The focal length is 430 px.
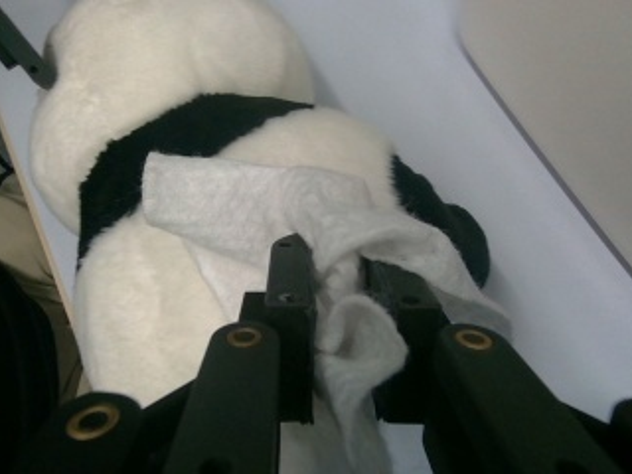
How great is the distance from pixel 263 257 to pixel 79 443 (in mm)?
66

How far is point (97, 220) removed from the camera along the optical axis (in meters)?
0.14

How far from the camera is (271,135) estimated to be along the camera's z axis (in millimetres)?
142

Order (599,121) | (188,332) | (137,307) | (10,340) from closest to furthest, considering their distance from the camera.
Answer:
(188,332) → (137,307) → (599,121) → (10,340)

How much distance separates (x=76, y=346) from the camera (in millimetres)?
365

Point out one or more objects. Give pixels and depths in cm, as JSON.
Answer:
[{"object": "panda", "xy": [121, 299], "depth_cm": 12.7}, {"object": "white wipe", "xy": [287, 224], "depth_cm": 11.0}]

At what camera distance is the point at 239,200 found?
0.364 feet

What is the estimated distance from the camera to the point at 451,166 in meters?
0.26

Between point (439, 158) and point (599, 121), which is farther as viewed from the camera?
point (439, 158)

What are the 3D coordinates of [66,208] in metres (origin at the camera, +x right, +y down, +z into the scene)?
(-0.104, -0.012, 0.172)

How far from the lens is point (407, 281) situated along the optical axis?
0.286ft

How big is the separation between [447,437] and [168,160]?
0.311 ft

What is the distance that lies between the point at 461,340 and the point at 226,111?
11.4cm

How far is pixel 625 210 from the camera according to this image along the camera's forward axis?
21.5cm

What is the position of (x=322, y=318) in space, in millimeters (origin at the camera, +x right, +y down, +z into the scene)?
(1, 16, 86)

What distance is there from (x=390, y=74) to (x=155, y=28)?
0.16 meters

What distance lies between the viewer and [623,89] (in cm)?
20.0

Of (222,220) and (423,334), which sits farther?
(222,220)
